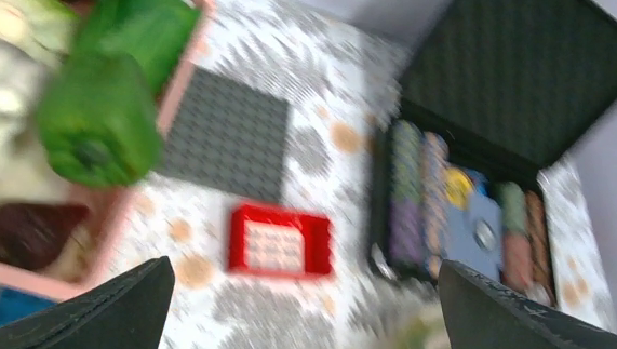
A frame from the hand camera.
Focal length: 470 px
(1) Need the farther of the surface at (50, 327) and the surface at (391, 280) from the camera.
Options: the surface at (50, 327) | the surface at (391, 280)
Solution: the surface at (391, 280)
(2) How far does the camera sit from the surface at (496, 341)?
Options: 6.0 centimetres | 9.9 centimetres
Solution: 9.9 centimetres
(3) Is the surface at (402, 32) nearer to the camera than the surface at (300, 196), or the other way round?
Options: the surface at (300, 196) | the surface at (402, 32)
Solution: the surface at (300, 196)
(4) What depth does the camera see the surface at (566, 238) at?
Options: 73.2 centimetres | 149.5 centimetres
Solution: 73.2 centimetres
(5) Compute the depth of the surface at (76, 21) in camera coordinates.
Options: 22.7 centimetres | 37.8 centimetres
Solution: 37.8 centimetres
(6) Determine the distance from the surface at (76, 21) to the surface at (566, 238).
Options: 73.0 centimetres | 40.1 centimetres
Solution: 73.0 centimetres
